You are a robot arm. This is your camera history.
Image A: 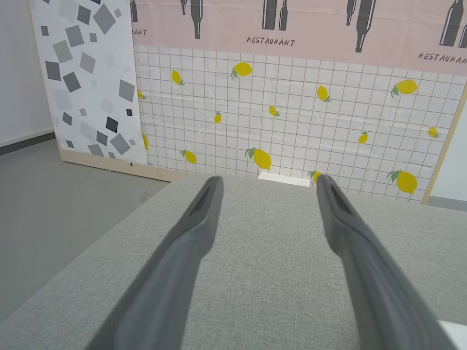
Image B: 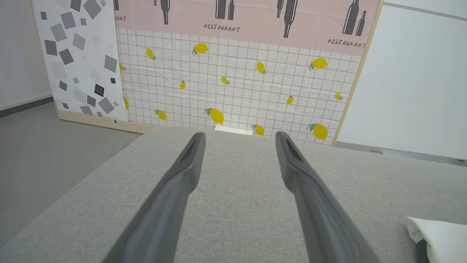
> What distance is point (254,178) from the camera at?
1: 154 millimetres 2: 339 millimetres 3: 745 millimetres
2
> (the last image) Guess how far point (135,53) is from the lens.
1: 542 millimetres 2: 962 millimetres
2
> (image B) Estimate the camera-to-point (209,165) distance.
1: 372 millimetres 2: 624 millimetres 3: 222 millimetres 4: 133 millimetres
1
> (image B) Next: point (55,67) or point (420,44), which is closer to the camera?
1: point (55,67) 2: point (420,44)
2
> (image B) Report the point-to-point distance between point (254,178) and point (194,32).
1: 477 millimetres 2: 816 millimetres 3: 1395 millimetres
2
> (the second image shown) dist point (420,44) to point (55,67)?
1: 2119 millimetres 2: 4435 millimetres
1
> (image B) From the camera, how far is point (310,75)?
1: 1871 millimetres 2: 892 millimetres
2
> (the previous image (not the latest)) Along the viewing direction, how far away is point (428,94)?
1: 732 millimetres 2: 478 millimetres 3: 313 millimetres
1
